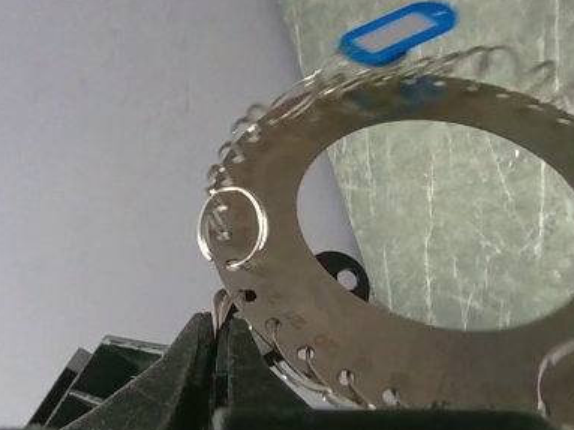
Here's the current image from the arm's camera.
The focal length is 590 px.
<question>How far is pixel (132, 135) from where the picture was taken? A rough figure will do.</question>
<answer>Pixel (132, 135) sits about 703 millimetres away.</answer>
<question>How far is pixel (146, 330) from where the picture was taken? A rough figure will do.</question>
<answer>Pixel (146, 330) sits about 722 millimetres away.</answer>
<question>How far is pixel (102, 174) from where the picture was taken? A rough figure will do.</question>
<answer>Pixel (102, 174) sits about 691 millimetres away.</answer>
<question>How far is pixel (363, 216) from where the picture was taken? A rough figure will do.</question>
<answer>Pixel (363, 216) sits about 757 millimetres away.</answer>
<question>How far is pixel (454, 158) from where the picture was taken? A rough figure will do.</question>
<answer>Pixel (454, 158) sits about 562 millimetres away.</answer>
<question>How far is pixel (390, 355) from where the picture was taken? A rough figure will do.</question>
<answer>Pixel (390, 355) sits about 169 millimetres away.</answer>
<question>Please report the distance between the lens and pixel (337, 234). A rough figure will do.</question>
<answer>Close to 815 millimetres.</answer>
